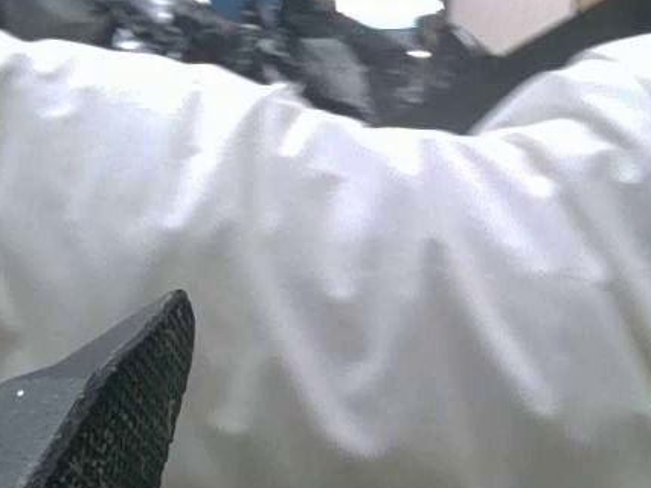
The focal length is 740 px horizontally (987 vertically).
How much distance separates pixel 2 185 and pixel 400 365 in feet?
0.719

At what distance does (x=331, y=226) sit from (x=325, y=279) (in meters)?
0.025

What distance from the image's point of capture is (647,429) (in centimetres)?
37.2

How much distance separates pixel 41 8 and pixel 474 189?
1.079 ft

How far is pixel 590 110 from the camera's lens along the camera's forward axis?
1.401ft

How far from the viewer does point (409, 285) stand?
1.351ft

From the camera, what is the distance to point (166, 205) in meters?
0.420

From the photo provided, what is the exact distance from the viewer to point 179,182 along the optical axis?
0.426m

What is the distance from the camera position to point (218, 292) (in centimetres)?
41.0

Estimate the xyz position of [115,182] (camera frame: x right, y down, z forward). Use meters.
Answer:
(-0.111, -0.024, 0.421)

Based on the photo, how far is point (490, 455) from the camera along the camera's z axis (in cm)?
39.4

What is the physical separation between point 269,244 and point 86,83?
123mm

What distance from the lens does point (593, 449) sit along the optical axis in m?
0.379

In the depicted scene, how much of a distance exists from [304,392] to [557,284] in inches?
5.70

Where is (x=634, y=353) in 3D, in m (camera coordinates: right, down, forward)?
(0.166, 0.044, 0.377)

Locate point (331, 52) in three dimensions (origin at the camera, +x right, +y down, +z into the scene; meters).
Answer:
(0.010, -0.160, 0.844)

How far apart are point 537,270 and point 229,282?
6.64 inches

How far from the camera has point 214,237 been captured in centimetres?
41.8
